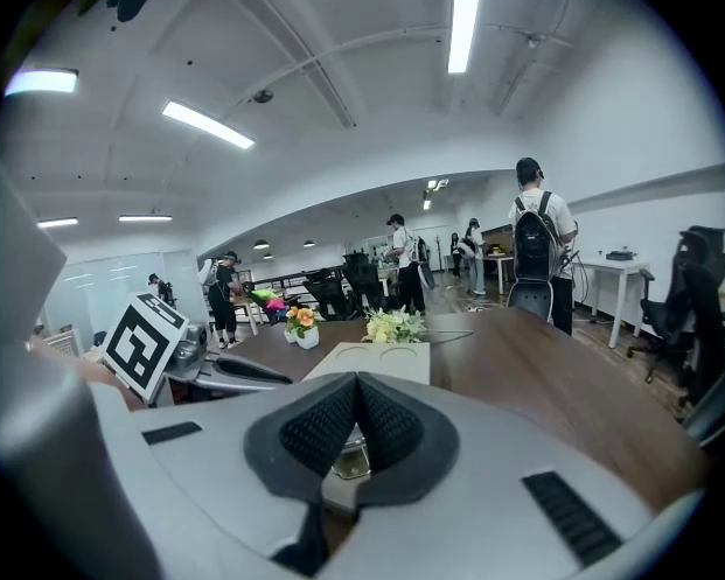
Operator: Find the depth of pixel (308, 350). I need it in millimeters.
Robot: 561 millimeters
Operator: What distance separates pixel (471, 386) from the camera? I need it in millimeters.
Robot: 283 millimeters
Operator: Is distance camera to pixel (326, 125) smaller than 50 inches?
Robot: no
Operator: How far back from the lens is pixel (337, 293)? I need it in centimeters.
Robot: 206.2 centimeters
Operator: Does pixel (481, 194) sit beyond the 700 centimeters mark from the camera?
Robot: no
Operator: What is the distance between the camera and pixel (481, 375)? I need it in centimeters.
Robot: 30.5 centimeters
